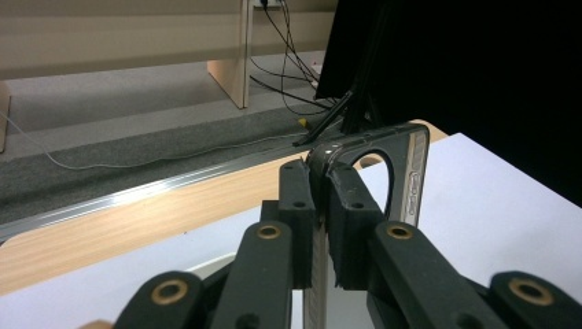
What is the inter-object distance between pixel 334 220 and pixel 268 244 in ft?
0.091

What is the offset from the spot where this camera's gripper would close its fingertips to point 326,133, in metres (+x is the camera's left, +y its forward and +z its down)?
(-0.196, 1.628, -0.189)

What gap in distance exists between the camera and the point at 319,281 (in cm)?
10.5

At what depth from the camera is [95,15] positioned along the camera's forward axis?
1.232 metres

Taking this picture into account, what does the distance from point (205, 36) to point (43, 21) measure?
64.2cm

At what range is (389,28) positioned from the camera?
131.1 cm

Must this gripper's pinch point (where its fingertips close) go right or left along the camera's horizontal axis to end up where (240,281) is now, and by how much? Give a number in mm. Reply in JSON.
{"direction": "left", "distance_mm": 19}

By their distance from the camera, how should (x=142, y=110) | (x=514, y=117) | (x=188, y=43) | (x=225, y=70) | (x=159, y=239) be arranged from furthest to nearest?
(x=225, y=70)
(x=142, y=110)
(x=188, y=43)
(x=514, y=117)
(x=159, y=239)

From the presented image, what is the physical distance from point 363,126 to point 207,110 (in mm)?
931

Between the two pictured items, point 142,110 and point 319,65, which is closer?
point 142,110

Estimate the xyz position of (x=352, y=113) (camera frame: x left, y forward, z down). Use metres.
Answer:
(-0.336, 1.632, -0.283)

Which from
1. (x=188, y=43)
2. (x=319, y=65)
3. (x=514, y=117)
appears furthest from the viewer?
(x=319, y=65)

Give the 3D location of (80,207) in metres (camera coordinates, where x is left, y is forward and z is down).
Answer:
(0.836, 1.176, 0.171)

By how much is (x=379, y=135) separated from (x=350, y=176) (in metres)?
0.041

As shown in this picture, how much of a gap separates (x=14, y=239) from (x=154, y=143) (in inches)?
48.80

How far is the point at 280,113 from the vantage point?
6.177 ft

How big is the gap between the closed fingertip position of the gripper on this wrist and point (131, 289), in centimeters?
29.5

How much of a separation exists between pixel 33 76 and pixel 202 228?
1412 mm

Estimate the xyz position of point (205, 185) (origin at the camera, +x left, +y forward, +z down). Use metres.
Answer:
(0.135, 0.470, 0.033)

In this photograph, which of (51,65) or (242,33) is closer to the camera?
(51,65)

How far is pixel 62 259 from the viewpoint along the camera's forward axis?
0.351 metres

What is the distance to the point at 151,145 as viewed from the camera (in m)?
1.517

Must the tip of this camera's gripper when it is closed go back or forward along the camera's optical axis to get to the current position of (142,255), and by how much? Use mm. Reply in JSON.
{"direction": "forward", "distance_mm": 229}

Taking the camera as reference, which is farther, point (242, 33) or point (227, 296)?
point (242, 33)

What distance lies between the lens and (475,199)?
1.610 ft

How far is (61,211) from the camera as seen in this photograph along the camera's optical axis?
1.152 metres

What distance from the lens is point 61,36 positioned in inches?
48.26
